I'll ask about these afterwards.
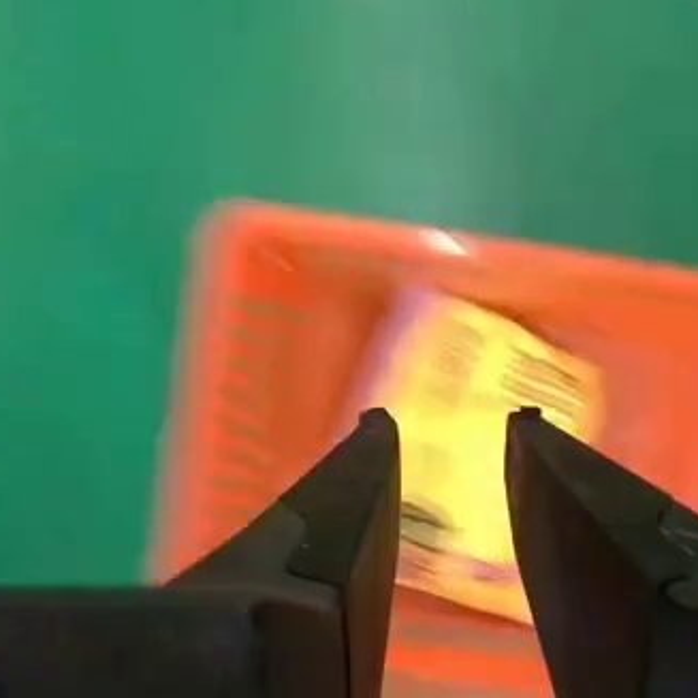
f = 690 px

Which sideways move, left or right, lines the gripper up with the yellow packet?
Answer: right
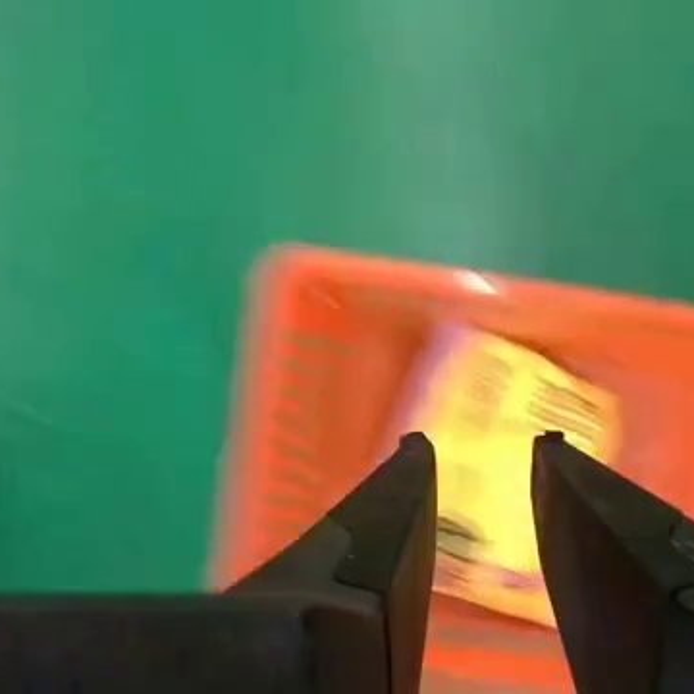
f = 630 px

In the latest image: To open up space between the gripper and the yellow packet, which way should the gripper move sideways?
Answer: left
